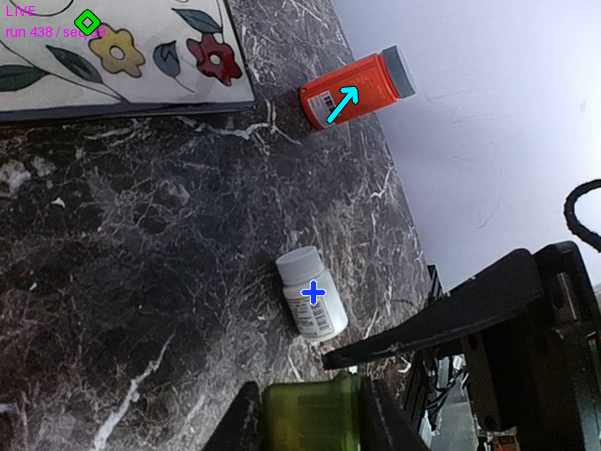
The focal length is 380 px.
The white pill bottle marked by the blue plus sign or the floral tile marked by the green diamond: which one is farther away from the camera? white pill bottle
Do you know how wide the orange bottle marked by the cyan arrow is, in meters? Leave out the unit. 0.050
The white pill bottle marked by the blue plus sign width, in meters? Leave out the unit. 0.032
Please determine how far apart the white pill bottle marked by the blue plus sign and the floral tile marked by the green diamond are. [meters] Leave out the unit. 0.199
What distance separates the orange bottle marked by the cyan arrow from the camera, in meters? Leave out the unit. 0.340
